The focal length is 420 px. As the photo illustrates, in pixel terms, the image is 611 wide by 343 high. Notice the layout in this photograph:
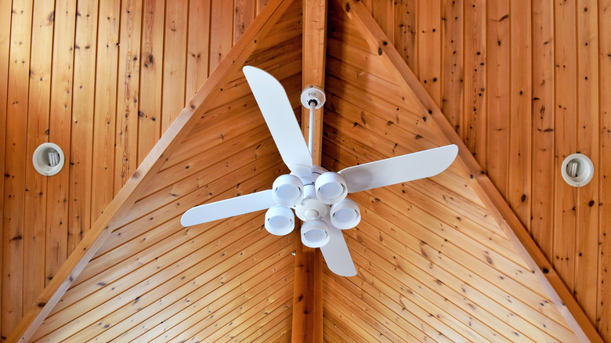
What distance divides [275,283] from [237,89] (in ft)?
6.68

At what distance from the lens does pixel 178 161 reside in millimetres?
2295

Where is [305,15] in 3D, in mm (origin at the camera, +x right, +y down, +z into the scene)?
(-2, -772, 2088)

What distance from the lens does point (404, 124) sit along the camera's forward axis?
7.64 feet

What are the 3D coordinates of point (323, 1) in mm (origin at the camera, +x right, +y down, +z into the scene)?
(88, -814, 2027)

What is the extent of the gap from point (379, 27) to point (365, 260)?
6.11ft

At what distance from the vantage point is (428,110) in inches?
80.8

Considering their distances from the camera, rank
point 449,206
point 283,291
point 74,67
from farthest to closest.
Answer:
point 283,291, point 449,206, point 74,67

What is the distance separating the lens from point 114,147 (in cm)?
197

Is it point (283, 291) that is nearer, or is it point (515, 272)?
point (515, 272)

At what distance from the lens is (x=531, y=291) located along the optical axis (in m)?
2.19

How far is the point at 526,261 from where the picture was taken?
2010 mm

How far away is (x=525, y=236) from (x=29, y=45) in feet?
7.98

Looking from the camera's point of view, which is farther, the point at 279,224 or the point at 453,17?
the point at 453,17

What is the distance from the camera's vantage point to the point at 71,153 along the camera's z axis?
6.39 ft

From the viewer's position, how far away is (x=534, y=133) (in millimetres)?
2006

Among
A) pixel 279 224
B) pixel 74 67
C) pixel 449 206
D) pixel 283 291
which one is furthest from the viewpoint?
pixel 283 291

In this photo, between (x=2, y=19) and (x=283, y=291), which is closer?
(x=2, y=19)

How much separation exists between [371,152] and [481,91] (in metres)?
0.83

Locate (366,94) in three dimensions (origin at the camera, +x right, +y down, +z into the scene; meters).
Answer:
(0.35, -0.45, 2.44)

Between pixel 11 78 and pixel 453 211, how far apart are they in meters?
2.29

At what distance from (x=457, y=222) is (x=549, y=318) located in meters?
0.65

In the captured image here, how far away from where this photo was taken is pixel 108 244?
87.7 inches
